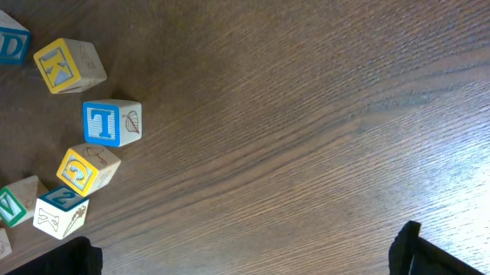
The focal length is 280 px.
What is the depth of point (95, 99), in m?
0.23
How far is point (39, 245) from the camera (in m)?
0.29
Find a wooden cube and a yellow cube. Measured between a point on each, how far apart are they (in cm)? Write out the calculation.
Wooden cube: at (68, 59), depth ~ 19.7 cm
Yellow cube: at (89, 165), depth ~ 21.6 cm
Difference across the image ~ 7.6 cm
Depth difference = 21.6 - 19.7 = 1.9 cm
Straight-line distance = sqrt(difference across the image**2 + depth difference**2) = sqrt(7.6**2 + 1.9**2) = 7.8 cm
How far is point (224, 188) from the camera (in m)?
0.23
